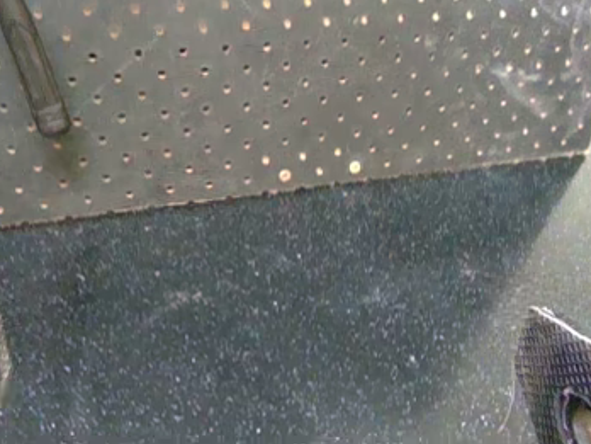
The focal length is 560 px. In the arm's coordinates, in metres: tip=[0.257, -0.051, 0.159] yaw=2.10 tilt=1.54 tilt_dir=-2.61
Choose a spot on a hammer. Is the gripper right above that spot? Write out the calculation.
Hammer: pixel (16, 17)
Going straight down, the gripper lands: below the picture
Gap right in the picture ≈ -0.136 m
Gap up in the picture ≈ 0.216 m
Picture right, in the arm's axes = (cos(yaw), sin(yaw)) = (cos(2.10), sin(2.10)) = (-0.505, 0.863)
Picture up, in the arm's axes = (-sin(yaw), cos(yaw)) = (-0.863, -0.505)
Move = gap right × picture right + gap up × picture up = -0.136 × (-0.505, 0.863) + 0.216 × (-0.863, -0.505) = (-0.118, -0.226) m
Goal = tip + move = (0.257, -0.051) + (-0.118, -0.226) = (0.139, -0.277) m
Distance to move = √((-0.118)² + (-0.226)²) = 0.255 m
Lined up (within 0.02 m)? 0.255 ≥ 0.02, so no
